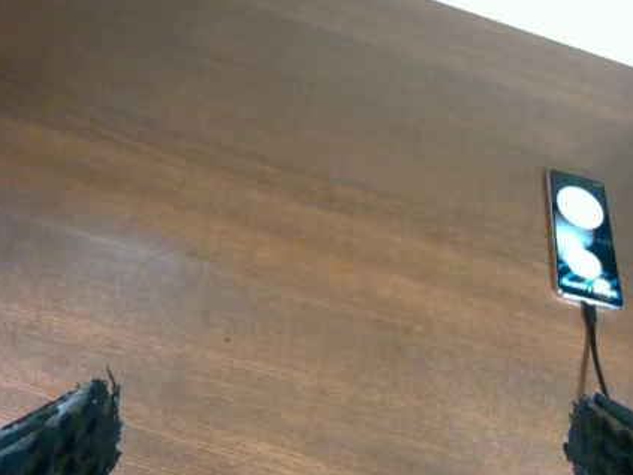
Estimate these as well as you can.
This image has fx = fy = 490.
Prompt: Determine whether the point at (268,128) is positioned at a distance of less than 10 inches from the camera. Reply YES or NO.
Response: NO

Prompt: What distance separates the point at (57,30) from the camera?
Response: approximately 21.5 inches

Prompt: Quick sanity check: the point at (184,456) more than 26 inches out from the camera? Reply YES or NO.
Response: NO

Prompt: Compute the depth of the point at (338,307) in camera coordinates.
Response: approximately 16.6 inches

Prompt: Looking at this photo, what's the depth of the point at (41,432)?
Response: approximately 3.0 inches

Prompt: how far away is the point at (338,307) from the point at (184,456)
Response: approximately 6.5 inches

